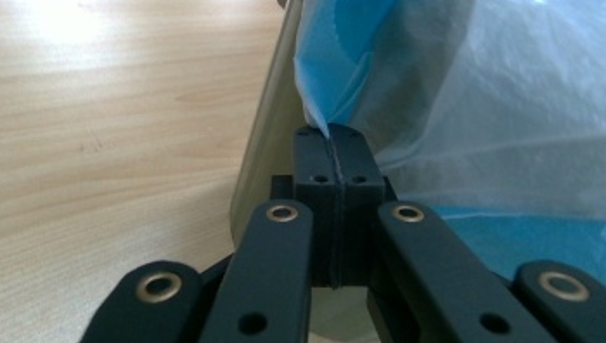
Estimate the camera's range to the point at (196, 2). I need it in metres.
~0.406 metres
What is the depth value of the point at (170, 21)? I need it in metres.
~0.365 metres
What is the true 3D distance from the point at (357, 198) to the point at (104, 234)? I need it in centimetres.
~18.5 centimetres
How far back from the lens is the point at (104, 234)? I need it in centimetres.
~21.6 centimetres
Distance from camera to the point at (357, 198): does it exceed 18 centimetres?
no
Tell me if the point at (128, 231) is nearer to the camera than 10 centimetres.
no
